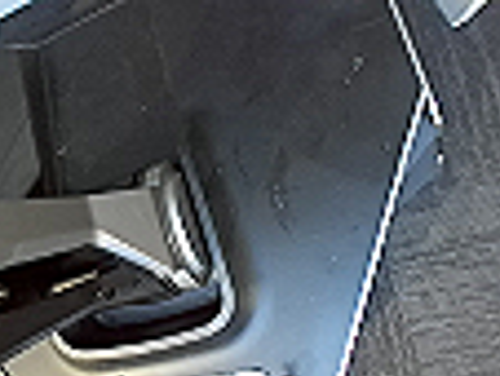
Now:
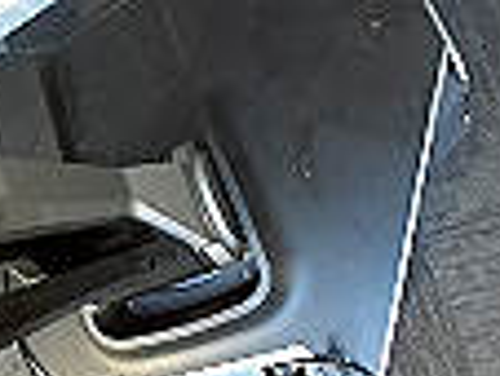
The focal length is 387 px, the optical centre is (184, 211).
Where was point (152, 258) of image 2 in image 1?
[111, 288]
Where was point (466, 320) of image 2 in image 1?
[425, 347]
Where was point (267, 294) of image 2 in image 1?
[231, 317]
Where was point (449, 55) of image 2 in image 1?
[425, 99]
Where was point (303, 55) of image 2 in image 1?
[284, 83]
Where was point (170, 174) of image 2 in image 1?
[139, 201]
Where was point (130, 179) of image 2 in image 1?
[95, 209]
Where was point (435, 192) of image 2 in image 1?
[407, 221]
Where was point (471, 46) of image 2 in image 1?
[455, 81]
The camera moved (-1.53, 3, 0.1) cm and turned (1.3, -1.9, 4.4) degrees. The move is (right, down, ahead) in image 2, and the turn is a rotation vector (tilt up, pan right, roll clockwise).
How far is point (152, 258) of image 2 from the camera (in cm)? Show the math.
In image 1: (111, 288)
Lens distortion: small
Without the rotation = (111, 288) rotated by (-1.3, 1.9, -4.4) degrees = (130, 302)
Parallax in y = 302 − 258 = 44 px
Pixels from centre = 302 − 211 = 91 px
Depth = (focal length × move down − pixels from centre × move ahead) / parallax = (387 × 3 − 91 × 0.1) / 44 = (1161 − 9.1) / 44 = 1151.9 / 44 = 26.2 cm
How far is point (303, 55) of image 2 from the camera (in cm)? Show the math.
In image 1: (284, 83)
Lens distortion: small
Without the rotation = (284, 83) rotated by (-1.3, 1.9, -4.4) degrees = (287, 84)
Parallax in y = 84 − 55 = 29 px
Pixels from centre = 84 − 211 = -127 px
Depth = (focal length × move down − pixels from centre × move ahead) / parallax = (387 × 3 − (-127) × 0.1) / 29 = (1161 − (-12.7)) / 29 = 1173.7 / 29 = 40.5 cm
